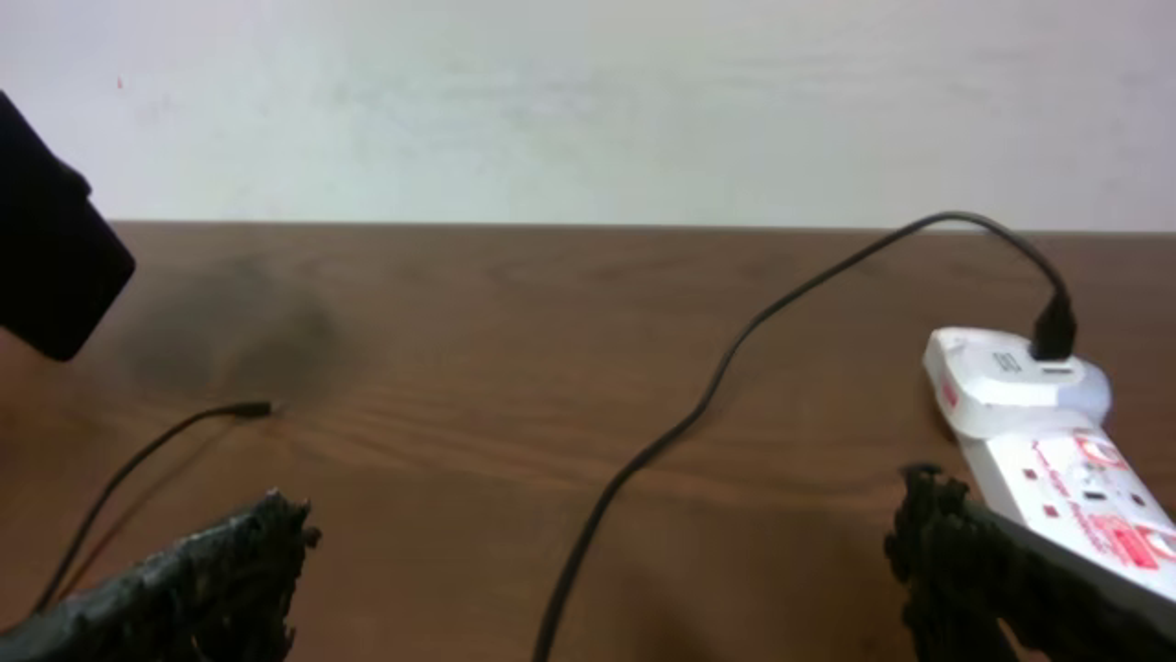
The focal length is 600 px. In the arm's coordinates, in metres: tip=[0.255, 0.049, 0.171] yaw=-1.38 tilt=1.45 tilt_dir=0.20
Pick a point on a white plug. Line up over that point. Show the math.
White plug: pixel (1022, 405)
Where the gripper would land: below the picture
Error right in the picture ≈ 0.198 m
Error up in the picture ≈ 0.162 m
Picture right, in the arm's axes = (cos(yaw), sin(yaw)) = (cos(-1.38), sin(-1.38)) = (0.190, -0.982)
Picture up, in the arm's axes = (-sin(yaw), cos(yaw)) = (0.982, 0.190)
Move = error right × picture right + error up × picture up = 0.198 × (0.190, -0.982) + 0.162 × (0.982, 0.190) = (0.197, -0.164) m
Goal = tip + move = (0.255, 0.049) + (0.197, -0.164) = (0.452, -0.115) m
Length of the move = √(0.197² + (-0.164)²) = 0.256 m
Lined up before moving (within 0.02 m)? 0.256 ≥ 0.02, so no
